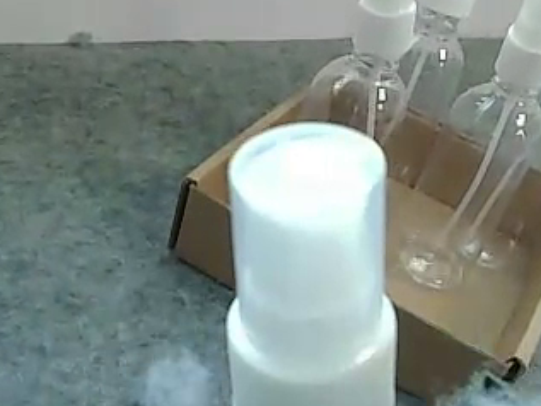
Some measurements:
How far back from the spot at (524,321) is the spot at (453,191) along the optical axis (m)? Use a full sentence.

In this image, the spot at (453,191) is behind the spot at (524,321) by roughly 0.100 m.

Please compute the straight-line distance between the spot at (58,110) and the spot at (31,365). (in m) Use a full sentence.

The actual distance between the spot at (58,110) and the spot at (31,365) is close to 0.179 m.

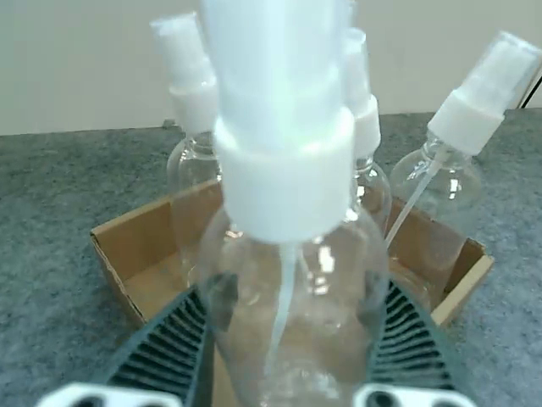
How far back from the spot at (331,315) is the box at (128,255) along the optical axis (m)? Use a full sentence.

In this image, the box at (128,255) is behind the spot at (331,315) by roughly 0.126 m.

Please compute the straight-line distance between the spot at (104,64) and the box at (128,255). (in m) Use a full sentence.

The actual distance between the spot at (104,64) and the box at (128,255) is close to 0.195 m.

